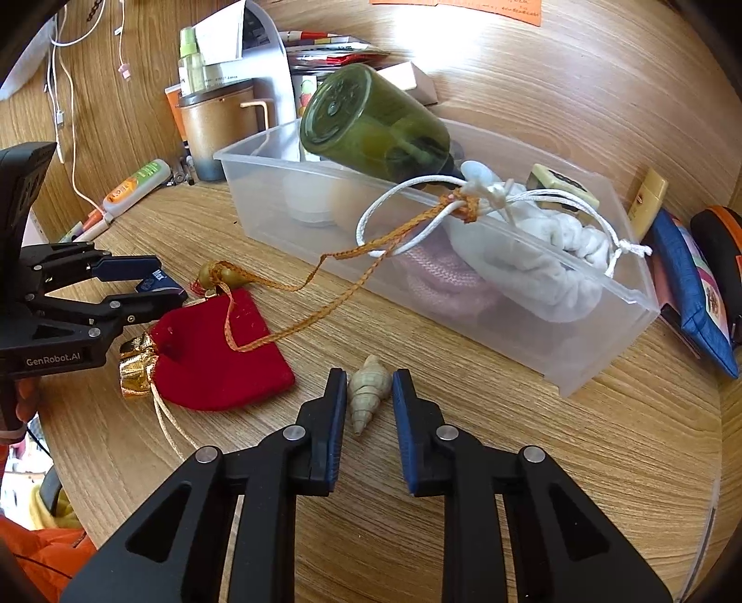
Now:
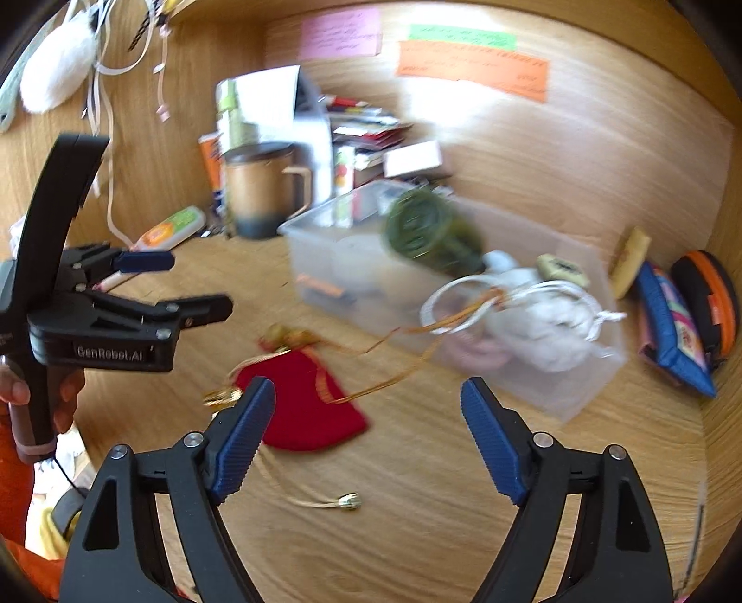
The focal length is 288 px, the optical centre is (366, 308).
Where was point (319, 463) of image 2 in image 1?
[234, 430]
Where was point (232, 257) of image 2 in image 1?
[190, 201]
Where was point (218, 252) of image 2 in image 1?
[177, 199]
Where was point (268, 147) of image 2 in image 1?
[226, 85]
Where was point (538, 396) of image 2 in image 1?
[534, 356]
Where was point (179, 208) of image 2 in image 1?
[146, 163]
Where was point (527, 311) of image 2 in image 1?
[513, 230]
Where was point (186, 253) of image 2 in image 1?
[147, 205]
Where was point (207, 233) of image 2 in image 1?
[170, 183]
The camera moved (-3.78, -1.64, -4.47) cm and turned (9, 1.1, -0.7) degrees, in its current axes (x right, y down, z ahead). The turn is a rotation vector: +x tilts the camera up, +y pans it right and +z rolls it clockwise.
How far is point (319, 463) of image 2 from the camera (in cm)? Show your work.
Same point in image 1: (234, 430)
Lens distortion: too large to triangulate
Estimated depth ≈ 15.0 cm
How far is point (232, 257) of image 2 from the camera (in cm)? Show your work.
Same point in image 1: (190, 201)
Lens distortion: too large to triangulate
Estimated depth ≈ 31.2 cm
